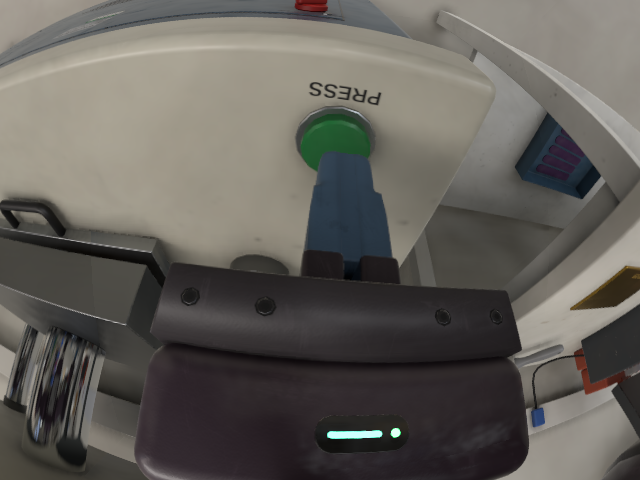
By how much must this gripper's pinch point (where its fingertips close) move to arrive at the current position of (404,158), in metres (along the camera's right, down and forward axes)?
(0.045, -0.027, 0.045)

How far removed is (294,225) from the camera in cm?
23.0

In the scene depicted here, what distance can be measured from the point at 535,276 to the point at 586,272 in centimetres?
12.0

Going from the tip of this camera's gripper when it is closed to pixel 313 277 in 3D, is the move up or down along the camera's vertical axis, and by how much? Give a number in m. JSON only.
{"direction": "down", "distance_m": 0.033}

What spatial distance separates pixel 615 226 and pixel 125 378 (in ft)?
3.433

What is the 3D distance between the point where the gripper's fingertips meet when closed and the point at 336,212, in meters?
0.041

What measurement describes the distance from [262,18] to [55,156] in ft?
0.649

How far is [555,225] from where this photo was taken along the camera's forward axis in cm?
110.0

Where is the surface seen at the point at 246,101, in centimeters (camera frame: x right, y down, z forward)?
(-4.1, -7.7, 14.6)

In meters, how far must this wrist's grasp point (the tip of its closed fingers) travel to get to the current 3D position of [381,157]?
0.061

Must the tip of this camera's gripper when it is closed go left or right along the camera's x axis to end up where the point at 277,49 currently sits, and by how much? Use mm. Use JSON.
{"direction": "left", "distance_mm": 29}

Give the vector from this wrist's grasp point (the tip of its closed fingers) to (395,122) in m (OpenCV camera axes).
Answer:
(0.035, -0.043, 0.025)

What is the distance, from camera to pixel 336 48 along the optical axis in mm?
122

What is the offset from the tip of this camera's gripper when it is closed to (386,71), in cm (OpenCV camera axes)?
(2.6, -6.2, 0.0)

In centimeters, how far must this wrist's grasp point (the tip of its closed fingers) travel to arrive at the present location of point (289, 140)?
5.8

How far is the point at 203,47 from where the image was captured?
0.389 ft

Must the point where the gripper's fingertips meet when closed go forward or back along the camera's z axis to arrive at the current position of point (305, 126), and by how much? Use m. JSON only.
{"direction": "forward", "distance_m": 0.027}

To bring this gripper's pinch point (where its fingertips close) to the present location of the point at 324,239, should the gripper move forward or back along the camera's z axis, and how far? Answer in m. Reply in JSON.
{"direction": "back", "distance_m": 0.044}

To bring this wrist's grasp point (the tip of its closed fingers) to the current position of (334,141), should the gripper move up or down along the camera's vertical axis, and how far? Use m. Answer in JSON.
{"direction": "up", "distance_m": 0.030}

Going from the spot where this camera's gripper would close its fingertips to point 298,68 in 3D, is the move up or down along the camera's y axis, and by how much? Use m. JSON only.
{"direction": "up", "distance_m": 0.063}
